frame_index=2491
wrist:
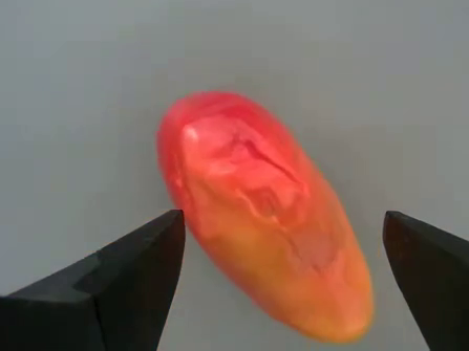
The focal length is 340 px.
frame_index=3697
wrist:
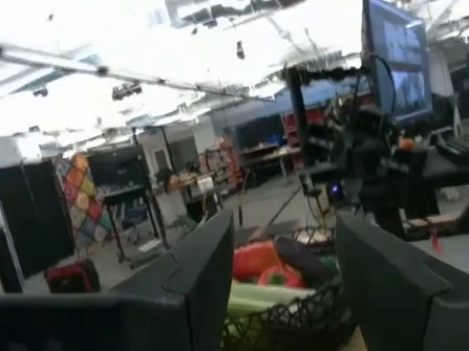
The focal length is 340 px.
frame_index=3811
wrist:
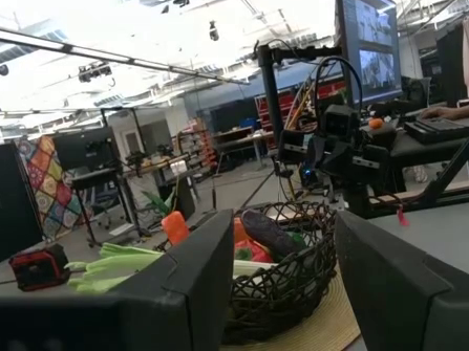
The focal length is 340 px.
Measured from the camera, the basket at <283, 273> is 384 mm away.
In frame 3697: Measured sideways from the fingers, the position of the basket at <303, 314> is 47 mm right.
